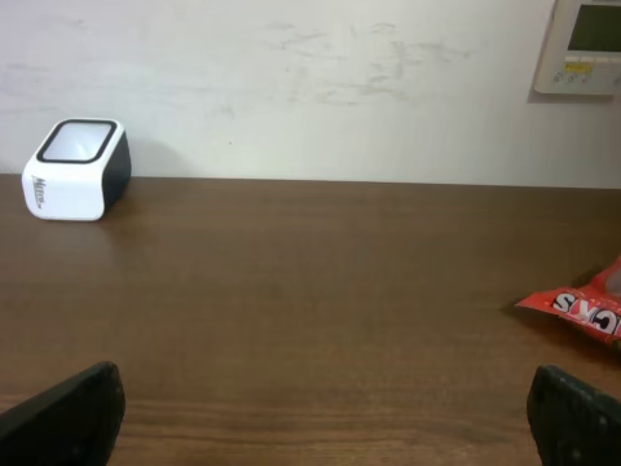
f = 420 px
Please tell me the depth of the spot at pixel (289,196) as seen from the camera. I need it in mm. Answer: about 587 mm
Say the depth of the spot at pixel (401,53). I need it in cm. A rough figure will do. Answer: about 56 cm
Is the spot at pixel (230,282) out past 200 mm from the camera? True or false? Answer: true
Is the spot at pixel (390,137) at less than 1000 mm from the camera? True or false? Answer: true
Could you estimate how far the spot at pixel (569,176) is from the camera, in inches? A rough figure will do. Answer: about 26 in
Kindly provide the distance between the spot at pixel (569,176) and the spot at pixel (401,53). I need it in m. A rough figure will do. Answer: about 0.34 m
